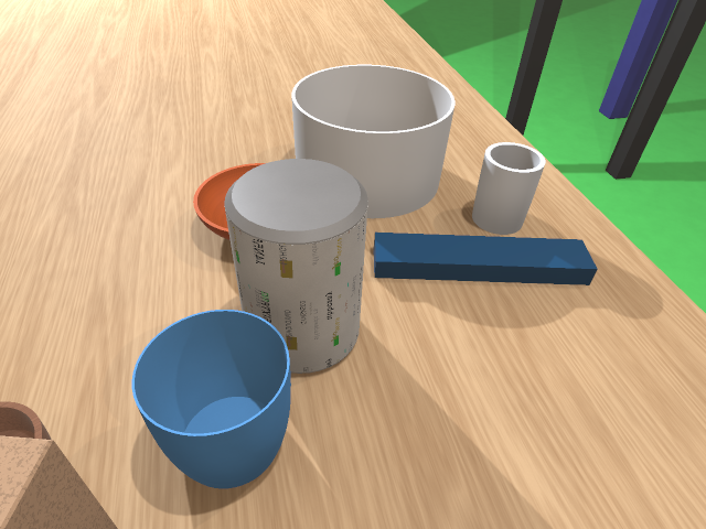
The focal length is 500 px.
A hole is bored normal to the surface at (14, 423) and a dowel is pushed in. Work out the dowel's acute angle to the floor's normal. About 85 deg.
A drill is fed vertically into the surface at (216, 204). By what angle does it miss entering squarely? About 46 deg.
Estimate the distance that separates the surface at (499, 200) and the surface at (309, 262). About 21.0 centimeters.
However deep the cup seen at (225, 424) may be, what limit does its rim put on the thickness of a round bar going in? About 6.7 centimeters.
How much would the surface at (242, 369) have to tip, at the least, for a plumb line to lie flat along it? About 10 deg.
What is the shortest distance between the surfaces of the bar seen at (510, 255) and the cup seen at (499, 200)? About 2.3 centimeters.
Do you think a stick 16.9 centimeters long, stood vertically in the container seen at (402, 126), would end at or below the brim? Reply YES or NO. NO.
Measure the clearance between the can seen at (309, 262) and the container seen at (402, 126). About 9.4 centimeters.
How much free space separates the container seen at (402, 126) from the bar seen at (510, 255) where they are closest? About 3.9 centimeters.
